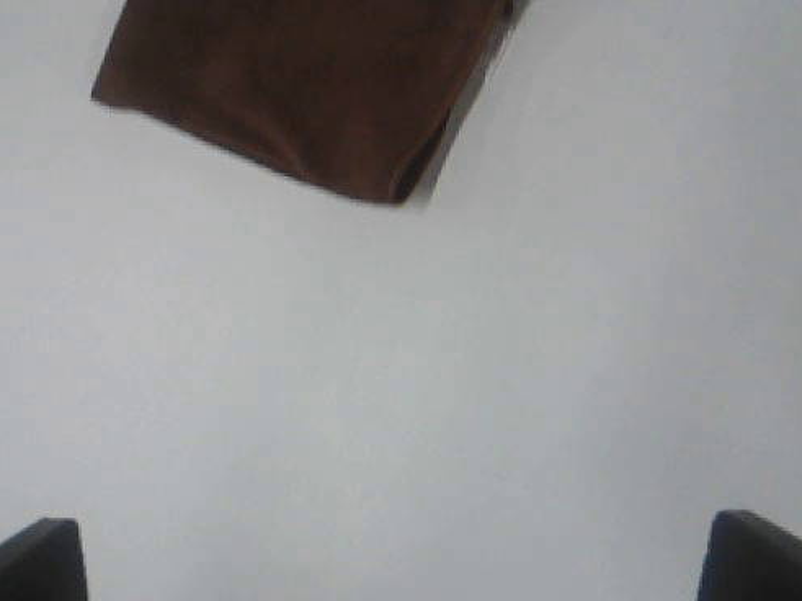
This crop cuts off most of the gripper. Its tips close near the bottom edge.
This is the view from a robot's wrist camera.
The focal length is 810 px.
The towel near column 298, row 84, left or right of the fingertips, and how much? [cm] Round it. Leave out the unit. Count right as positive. -4
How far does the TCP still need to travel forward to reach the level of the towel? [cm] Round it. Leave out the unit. 29
